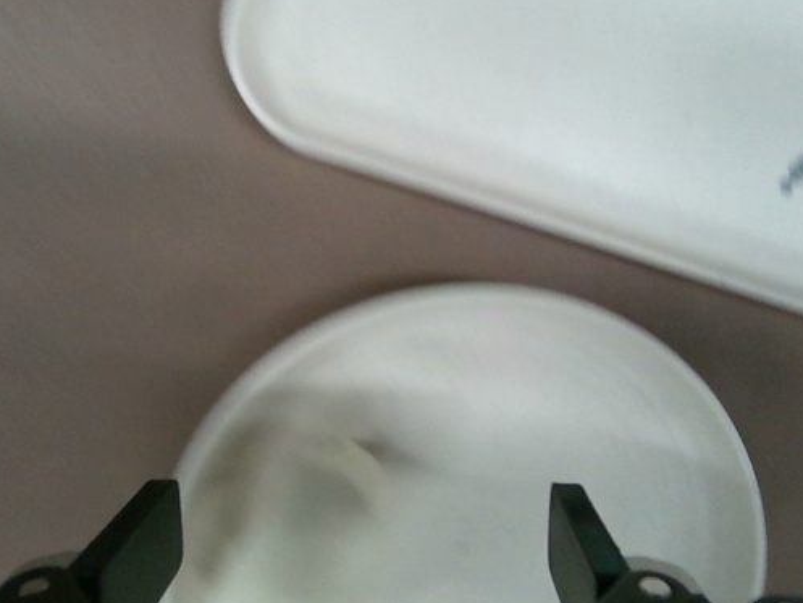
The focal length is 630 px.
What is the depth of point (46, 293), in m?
0.197
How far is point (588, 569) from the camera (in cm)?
11.8
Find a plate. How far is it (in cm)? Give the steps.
Position in the image: (369, 477)
Opposite edges: (178, 474), (753, 474)
Apparent span = 753 − 178 = 575 px
True span ≈ 18.7 cm
Distance = focal length × true span ÷ apparent span = 630 × 18.7 ÷ 575 = 20.5 cm
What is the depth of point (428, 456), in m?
0.207
